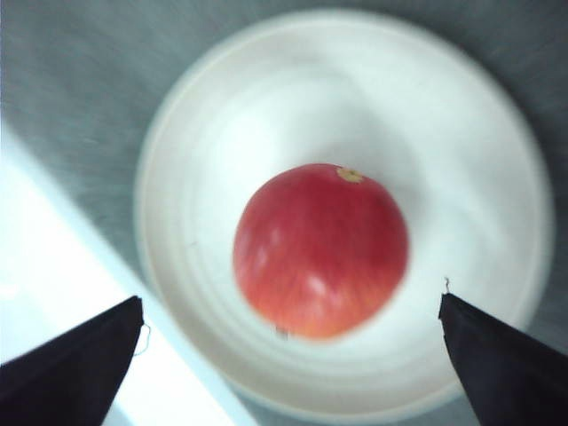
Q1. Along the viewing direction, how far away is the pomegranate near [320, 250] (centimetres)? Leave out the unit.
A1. 14.4

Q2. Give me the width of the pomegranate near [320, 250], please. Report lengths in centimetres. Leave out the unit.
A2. 7.1

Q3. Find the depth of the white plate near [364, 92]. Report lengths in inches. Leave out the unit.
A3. 7.3

